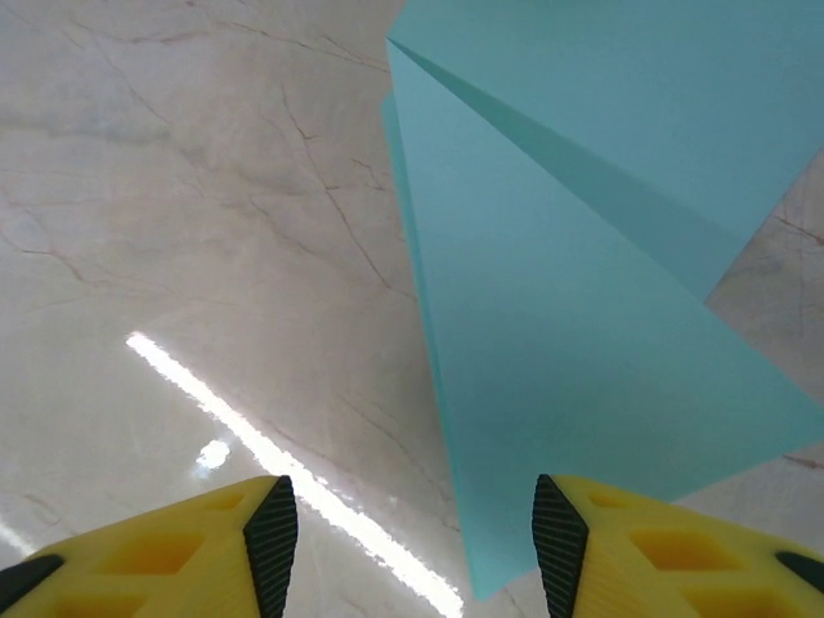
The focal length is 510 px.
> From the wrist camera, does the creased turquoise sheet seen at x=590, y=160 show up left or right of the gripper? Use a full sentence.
Horizontally, the creased turquoise sheet seen at x=590, y=160 is offset from the gripper to the right.
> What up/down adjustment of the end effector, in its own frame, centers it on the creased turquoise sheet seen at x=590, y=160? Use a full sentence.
The TCP, moving up or down in the gripper's own frame to center on the creased turquoise sheet seen at x=590, y=160, needs to go 2.0 in up.
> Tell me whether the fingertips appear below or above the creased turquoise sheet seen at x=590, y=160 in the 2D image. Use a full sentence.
The fingertips appear below the creased turquoise sheet seen at x=590, y=160 in the 2D image.
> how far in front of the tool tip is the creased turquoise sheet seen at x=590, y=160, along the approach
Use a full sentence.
The forward offset of the creased turquoise sheet seen at x=590, y=160 from the gripper's fingertips along the tool axis is 2.4 in.
